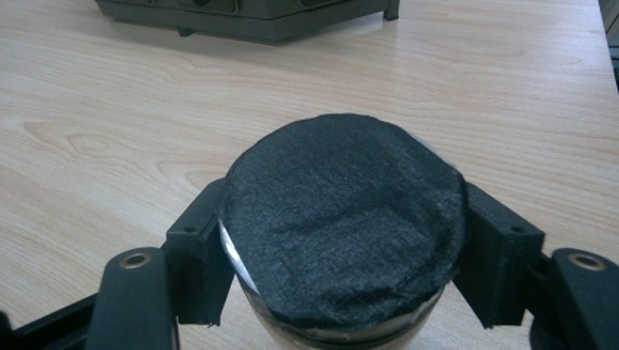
<question>Say which is more distant from the camera: the point at (606, 190) or the point at (294, 18).
(a) the point at (606, 190)
(b) the point at (294, 18)</question>
<answer>b</answer>
<question>Which is the more faraway one, the point at (337, 232) or the point at (495, 51)?
(a) the point at (495, 51)
(b) the point at (337, 232)</question>
<answer>a</answer>
<question>If I'm looking through this camera, how far away is the point at (307, 127)?
(a) 0.193 m
(b) 0.091 m</question>
<answer>b</answer>
<question>What's the as-the-crow-flies distance from the point at (31, 241) to the point at (307, 127)?
(a) 0.211 m
(b) 0.307 m
(c) 0.101 m
(d) 0.146 m</question>
<answer>b</answer>
<question>distance from camera to the point at (539, 172)?
(a) 0.271 m
(b) 1.630 m
(c) 0.896 m
(d) 0.493 m</question>
<answer>a</answer>
<question>What's the camera depth reading for the point at (31, 241)?
(a) 0.153 m
(b) 0.271 m
(c) 0.086 m</question>
<answer>b</answer>
